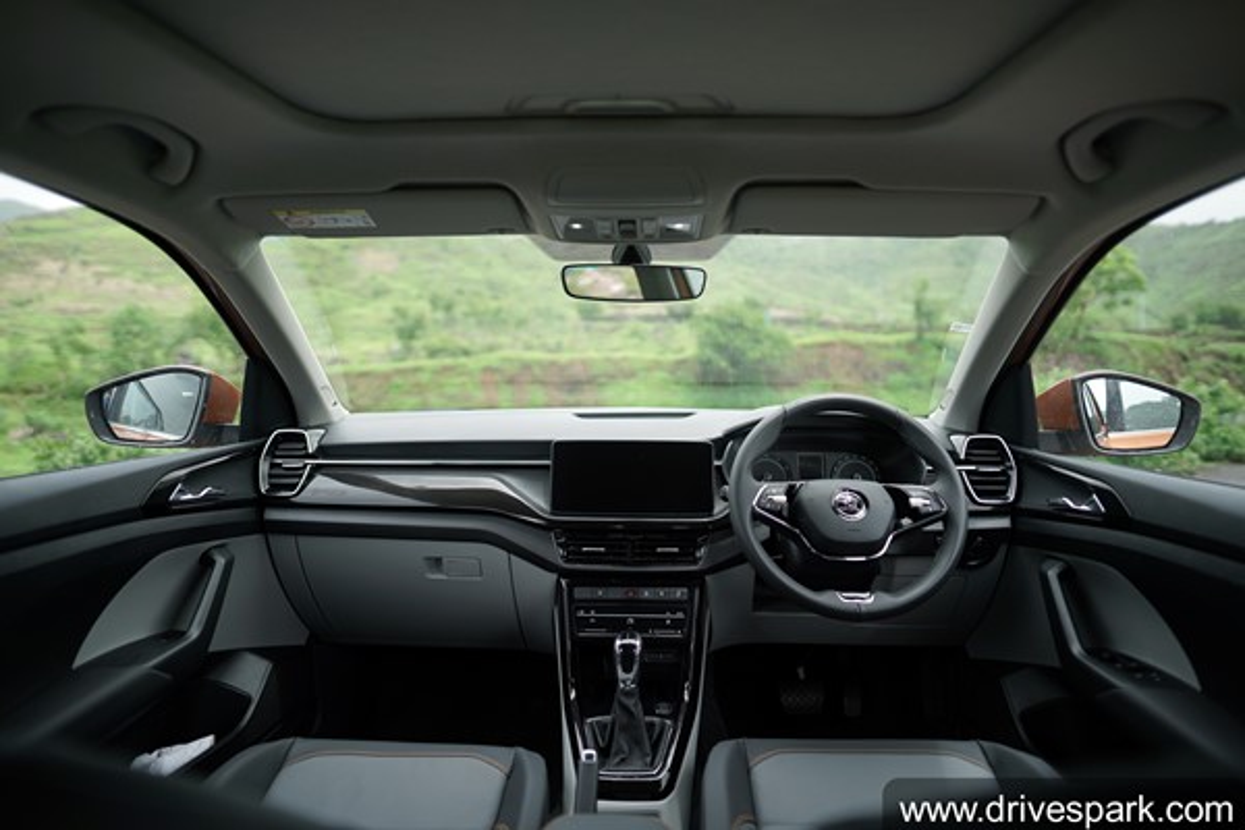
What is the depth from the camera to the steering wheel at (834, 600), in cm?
112.0
